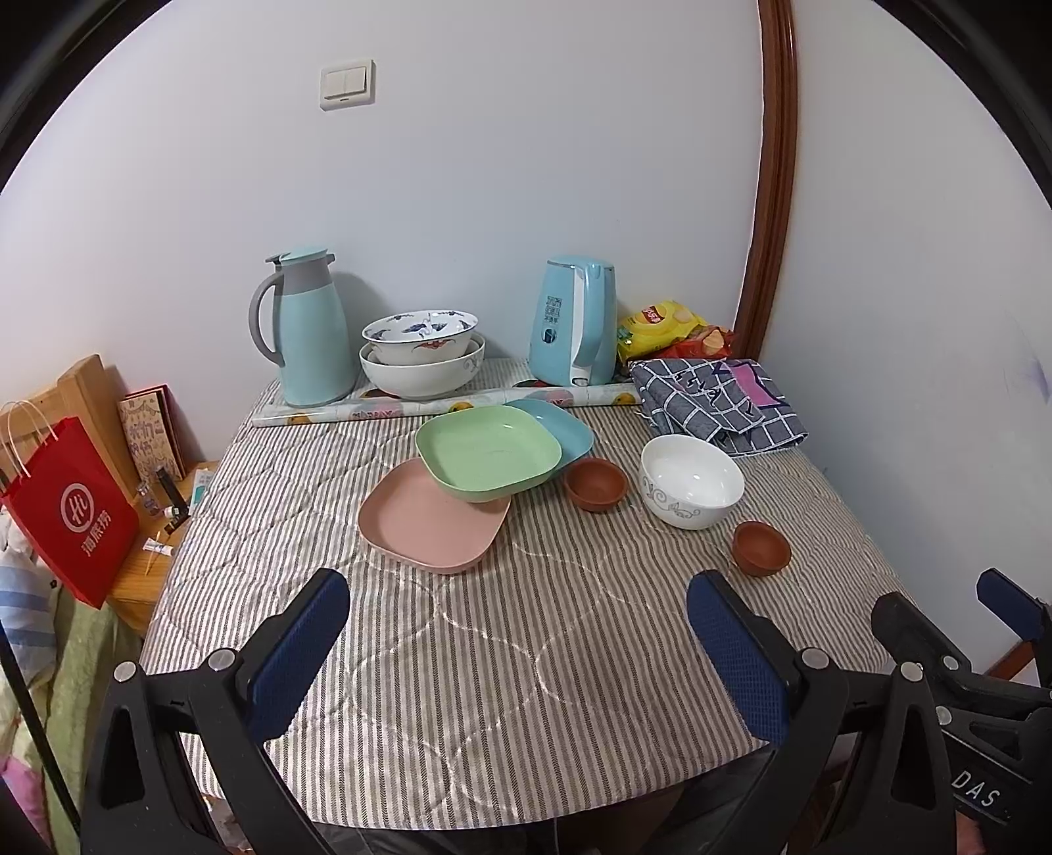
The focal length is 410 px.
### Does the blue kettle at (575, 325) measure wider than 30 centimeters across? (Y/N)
N.

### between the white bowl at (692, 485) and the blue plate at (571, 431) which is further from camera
Probably the blue plate.

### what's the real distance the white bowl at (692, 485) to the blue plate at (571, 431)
About 16.9 centimeters, straight-line.

